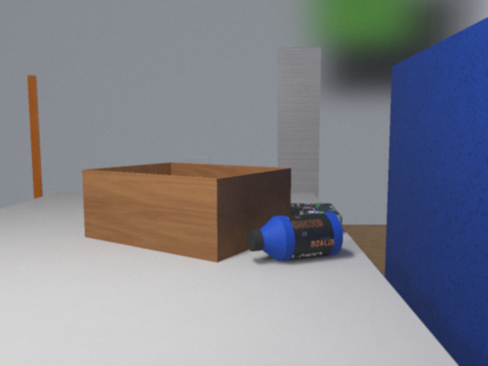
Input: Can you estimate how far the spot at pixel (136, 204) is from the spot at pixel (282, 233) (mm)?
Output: Approx. 248 mm.
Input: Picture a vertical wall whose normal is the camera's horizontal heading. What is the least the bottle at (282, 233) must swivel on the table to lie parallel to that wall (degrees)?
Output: Approx. 21°.
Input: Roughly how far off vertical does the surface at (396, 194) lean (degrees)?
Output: Approx. 0°.
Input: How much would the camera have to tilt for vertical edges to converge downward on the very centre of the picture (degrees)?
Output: Approx. 84°.
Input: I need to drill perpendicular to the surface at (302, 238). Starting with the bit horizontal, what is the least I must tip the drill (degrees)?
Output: Approx. 10°.
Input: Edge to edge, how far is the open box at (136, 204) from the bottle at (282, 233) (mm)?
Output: Approx. 29 mm.
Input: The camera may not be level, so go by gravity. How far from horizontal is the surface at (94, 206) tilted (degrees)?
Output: Approx. 90°.
